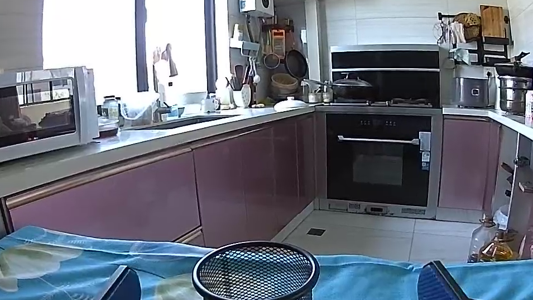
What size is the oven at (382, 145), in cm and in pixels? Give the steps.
True size ≈ 77.7 cm
Endpoints: (379, 214), (384, 106)
Size in the image = √((384 − 379)² + (214 − 106)²) = 108 px
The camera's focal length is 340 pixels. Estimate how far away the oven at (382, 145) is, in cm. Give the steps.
Distance from the camera = focal length × true size ÷ size in the image = 340 × 77.7 ÷ 108 = 244.6 cm
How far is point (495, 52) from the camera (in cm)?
221.9
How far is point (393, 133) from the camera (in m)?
2.255
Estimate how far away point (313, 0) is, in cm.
270.2
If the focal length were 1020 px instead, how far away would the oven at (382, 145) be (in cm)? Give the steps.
Distance from the camera = focal length × true size ÷ size in the image = 1020 × 77.7 ÷ 108 = 733.8 cm
